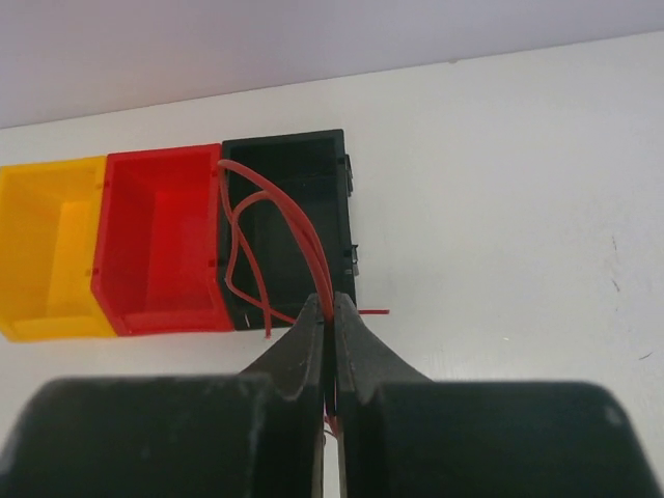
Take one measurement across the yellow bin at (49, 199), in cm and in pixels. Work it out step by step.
Actual size ≈ 18.5 cm
Edge pixels: (48, 163), (58, 337)
Size in pixels = √((58 − 48)² + (337 − 163)²) = 174 px
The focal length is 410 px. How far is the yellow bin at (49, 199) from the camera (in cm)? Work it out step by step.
Depth = focal length × actual size ÷ size in pixels = 410 × 18.5 ÷ 174 = 43.6 cm
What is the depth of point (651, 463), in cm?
36.9
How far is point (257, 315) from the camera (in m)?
0.399
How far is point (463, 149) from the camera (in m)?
0.488
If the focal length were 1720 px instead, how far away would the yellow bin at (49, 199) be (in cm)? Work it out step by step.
Depth = focal length × actual size ÷ size in pixels = 1720 × 18.5 ÷ 174 = 182.9 cm
